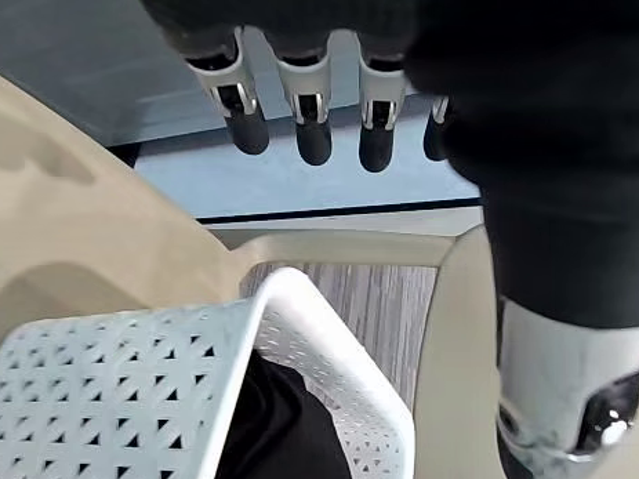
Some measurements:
(1) camera to point 515,274 longer than camera to point 537,399?
Solution: no
(2) I'd like the distance from the camera to point 520,427.
Solution: approx. 10.0 cm
(3) Which is closer to where the photo was taken from, point 612,79 or point 580,325?
Solution: point 612,79
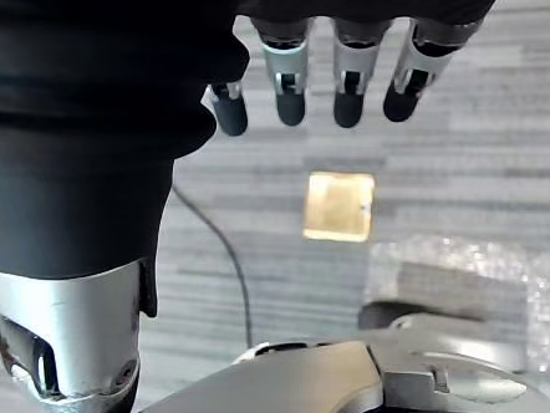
(4) camera to point 138,199 longer than camera to the brass floor plate seen at 340,205?
Solution: no
(5) I'd like the distance from the camera to point 166,312.
Solution: approx. 66.4 cm
(6) Which is closer to where the photo was taken from, point 524,289 or point 218,190?
Solution: point 524,289
